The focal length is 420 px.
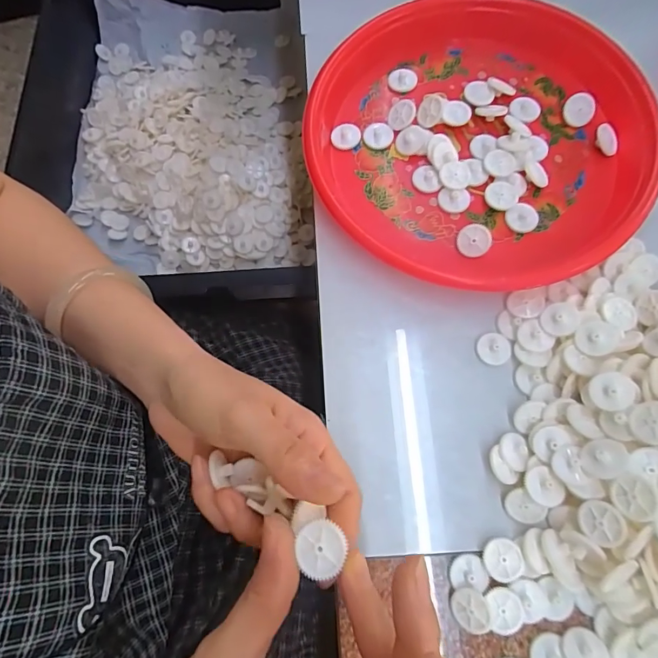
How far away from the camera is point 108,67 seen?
62.8 cm

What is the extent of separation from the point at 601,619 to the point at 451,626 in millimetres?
79

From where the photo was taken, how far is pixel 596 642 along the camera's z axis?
0.222 meters

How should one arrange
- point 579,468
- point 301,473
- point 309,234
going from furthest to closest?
1. point 309,234
2. point 579,468
3. point 301,473

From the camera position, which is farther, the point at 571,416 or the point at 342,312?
the point at 342,312

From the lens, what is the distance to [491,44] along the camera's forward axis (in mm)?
325

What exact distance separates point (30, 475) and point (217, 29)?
672 millimetres

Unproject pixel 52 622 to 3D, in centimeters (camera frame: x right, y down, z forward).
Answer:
(-11.6, 12.3, 17.8)

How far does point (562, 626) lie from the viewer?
230 mm

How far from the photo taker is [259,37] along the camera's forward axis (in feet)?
2.031

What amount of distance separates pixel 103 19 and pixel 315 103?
1.790 ft

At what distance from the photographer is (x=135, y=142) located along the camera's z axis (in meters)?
0.547

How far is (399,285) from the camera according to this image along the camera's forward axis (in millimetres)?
283

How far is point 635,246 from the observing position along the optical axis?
276 millimetres

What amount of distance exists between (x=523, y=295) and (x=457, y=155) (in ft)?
0.362

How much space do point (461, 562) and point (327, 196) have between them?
23.8 centimetres

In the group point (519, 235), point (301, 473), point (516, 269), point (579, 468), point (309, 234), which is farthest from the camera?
point (309, 234)

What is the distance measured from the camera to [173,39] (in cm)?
63.7

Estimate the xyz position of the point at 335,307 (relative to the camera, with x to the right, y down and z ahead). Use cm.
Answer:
(0.5, -1.5, 28.6)

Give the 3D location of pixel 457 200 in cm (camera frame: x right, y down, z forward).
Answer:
(9.1, -9.1, 29.8)

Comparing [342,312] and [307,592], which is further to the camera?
[307,592]

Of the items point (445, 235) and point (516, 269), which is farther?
point (445, 235)

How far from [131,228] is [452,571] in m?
0.509
